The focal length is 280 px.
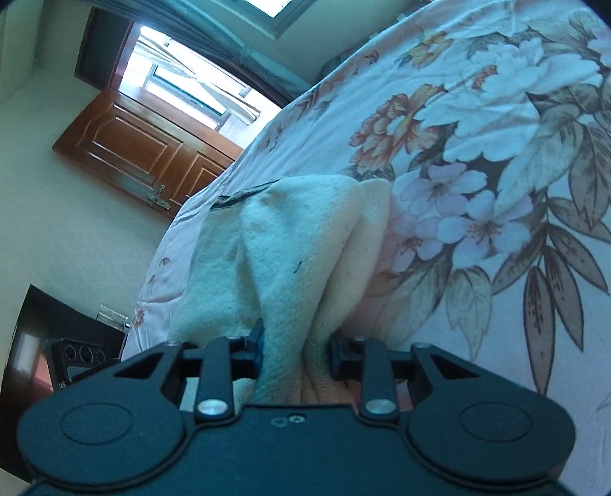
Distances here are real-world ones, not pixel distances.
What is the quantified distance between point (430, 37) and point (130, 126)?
2382 millimetres

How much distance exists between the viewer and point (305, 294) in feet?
0.391

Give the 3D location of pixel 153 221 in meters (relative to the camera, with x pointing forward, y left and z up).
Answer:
(1.971, 1.120, 0.295)

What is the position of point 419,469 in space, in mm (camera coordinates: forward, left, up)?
(44, -25, -44)

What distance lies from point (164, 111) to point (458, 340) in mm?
2683

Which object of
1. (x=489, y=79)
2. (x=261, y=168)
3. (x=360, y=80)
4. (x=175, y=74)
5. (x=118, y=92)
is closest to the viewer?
(x=489, y=79)

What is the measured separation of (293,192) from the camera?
18.5 cm

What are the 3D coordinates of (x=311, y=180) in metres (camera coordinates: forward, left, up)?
(0.177, -0.007, 0.051)

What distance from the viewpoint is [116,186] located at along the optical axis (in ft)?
5.763

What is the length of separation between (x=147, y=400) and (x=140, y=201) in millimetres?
2242

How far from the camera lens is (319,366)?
0.112 meters

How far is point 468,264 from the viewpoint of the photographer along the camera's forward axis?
11.6cm

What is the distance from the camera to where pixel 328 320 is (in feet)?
0.394

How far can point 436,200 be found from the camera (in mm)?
146

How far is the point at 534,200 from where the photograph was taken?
9.6 centimetres

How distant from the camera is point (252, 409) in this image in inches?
2.50

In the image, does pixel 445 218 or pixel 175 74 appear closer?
pixel 445 218

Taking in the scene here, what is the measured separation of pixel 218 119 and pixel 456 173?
4289 mm

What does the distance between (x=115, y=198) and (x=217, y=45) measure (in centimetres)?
132.0

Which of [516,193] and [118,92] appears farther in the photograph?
[118,92]

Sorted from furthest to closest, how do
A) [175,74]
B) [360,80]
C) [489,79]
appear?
[175,74] → [360,80] → [489,79]

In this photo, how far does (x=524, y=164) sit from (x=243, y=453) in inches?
6.28

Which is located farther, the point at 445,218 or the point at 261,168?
the point at 261,168
